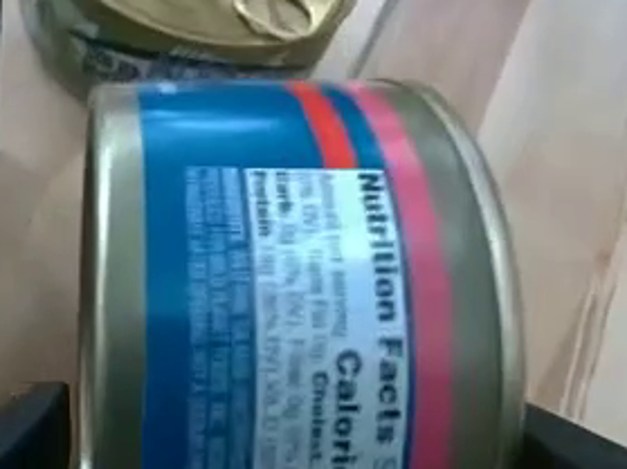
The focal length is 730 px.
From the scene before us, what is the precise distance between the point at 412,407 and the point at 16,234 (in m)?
0.106

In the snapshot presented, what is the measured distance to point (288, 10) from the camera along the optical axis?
17.9 cm

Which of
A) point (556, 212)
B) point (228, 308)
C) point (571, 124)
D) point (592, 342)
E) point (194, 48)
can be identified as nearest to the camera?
point (228, 308)

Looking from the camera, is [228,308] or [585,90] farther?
[585,90]

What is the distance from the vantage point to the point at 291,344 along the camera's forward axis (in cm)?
7.6

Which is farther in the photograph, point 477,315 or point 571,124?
point 571,124

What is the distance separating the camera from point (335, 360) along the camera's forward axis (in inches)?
3.03

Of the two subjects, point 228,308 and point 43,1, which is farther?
point 43,1

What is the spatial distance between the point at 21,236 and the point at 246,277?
9.4 cm

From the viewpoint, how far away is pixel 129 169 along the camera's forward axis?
0.081m

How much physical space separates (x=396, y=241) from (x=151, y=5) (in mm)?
105

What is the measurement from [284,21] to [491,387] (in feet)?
0.389

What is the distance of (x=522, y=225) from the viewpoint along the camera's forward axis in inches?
8.42

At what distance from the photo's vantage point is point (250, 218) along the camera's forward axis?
0.080m

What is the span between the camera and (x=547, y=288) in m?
0.204

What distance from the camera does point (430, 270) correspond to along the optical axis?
82mm

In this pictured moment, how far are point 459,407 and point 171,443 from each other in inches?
1.23

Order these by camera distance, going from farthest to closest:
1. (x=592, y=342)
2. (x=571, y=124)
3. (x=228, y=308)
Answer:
(x=571, y=124)
(x=592, y=342)
(x=228, y=308)

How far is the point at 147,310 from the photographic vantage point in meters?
0.073

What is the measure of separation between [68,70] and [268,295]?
12.0 centimetres

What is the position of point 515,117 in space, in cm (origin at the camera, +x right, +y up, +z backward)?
(6.1, 3.5, -24.0)

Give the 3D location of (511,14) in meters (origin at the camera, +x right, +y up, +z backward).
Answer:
(0.067, 0.075, -0.271)

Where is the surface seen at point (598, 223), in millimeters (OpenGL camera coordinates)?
(82, 3, -227)
